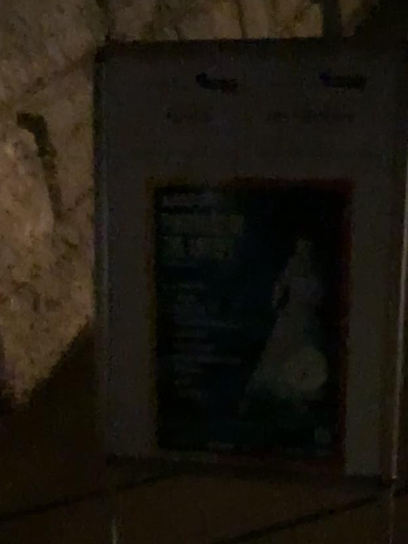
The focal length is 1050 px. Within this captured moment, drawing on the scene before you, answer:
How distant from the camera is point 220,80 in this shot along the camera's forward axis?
2.11 metres

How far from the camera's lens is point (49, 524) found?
259cm

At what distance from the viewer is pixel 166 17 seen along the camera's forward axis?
4969 mm

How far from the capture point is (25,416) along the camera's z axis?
3208 millimetres

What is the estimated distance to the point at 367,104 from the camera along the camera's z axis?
2025mm

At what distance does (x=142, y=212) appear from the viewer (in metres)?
2.17

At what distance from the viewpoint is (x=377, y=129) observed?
2.02 metres

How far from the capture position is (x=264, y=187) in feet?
6.88

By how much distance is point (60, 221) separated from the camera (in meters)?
3.72

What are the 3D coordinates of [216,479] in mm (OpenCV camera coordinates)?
(30, 523, 2598)

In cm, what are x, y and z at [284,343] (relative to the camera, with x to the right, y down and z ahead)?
(16, 15, 212)
